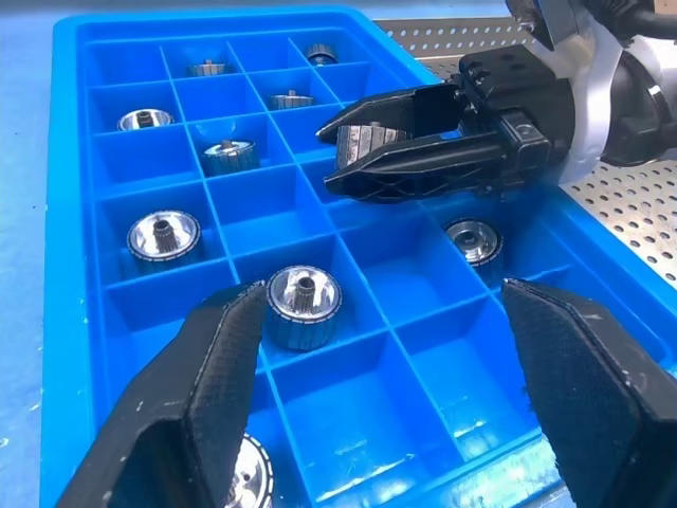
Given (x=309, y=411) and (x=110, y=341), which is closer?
(x=110, y=341)

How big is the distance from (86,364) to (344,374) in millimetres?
97

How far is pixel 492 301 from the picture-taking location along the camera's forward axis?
0.18 meters

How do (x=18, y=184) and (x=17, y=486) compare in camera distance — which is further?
(x=18, y=184)

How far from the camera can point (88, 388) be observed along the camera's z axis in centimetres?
12.2

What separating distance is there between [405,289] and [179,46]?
25.7 cm

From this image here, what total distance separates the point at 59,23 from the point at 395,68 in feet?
0.79

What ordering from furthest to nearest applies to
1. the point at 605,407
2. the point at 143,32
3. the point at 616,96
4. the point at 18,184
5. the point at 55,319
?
the point at 143,32
the point at 18,184
the point at 616,96
the point at 55,319
the point at 605,407

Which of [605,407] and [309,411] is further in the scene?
[309,411]

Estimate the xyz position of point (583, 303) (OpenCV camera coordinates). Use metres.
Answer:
(0.047, 0.009, 0.079)

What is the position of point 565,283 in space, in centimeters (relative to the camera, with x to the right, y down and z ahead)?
(10.8, 1.3, 19.7)

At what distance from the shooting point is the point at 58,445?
112mm

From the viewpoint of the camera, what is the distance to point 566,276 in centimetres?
19.6

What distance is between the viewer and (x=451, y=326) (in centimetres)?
18.6

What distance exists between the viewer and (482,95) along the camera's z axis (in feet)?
0.57

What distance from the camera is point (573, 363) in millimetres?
74

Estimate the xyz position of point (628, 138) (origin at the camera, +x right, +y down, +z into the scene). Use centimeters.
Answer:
(11.9, -4.9, 16.9)

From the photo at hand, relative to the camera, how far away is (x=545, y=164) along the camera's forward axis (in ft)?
0.56

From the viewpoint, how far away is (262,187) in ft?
0.76

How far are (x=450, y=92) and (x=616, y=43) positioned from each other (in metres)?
0.07

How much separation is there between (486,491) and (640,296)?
0.11 m

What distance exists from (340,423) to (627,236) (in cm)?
24.7

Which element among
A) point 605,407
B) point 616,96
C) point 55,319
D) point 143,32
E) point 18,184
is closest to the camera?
point 605,407
